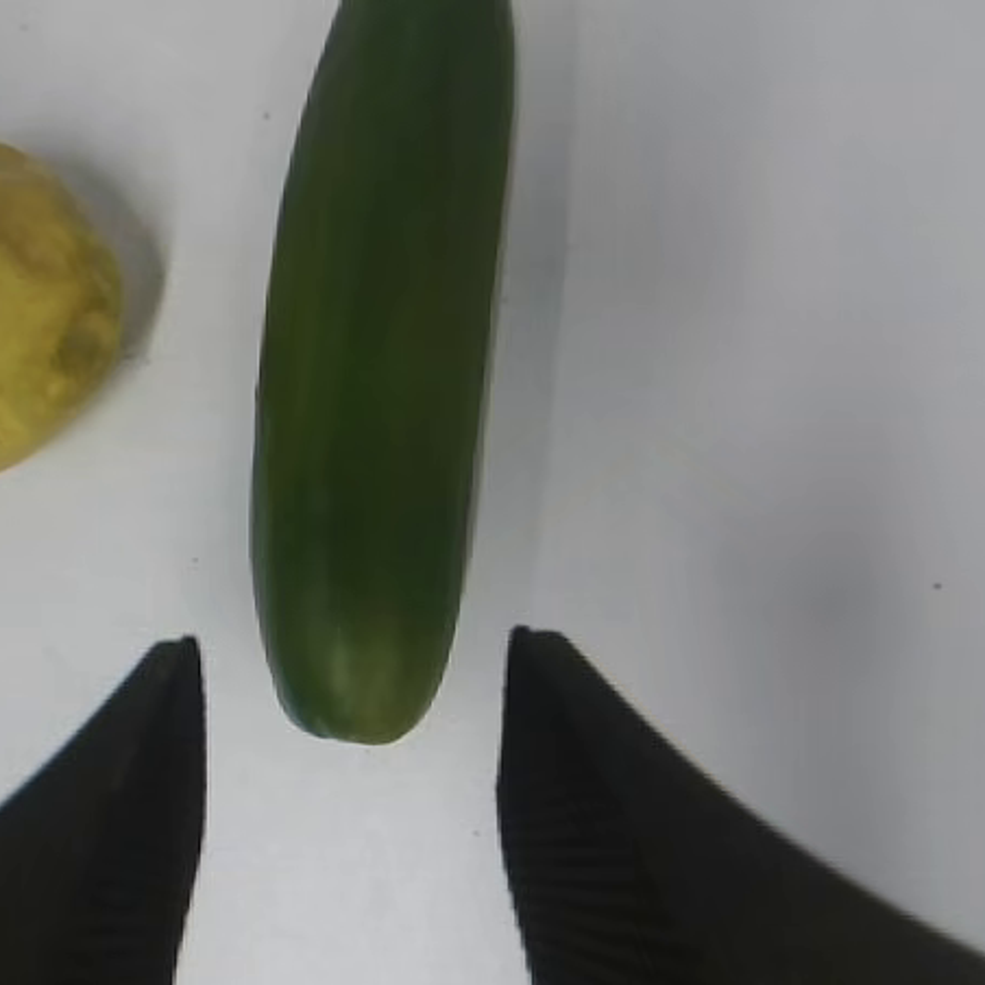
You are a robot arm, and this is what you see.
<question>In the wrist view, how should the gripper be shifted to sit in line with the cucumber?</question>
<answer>Right: 0.7 cm / up: 0.9 cm.</answer>
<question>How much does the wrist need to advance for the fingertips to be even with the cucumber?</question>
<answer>About 9.8 cm.</answer>
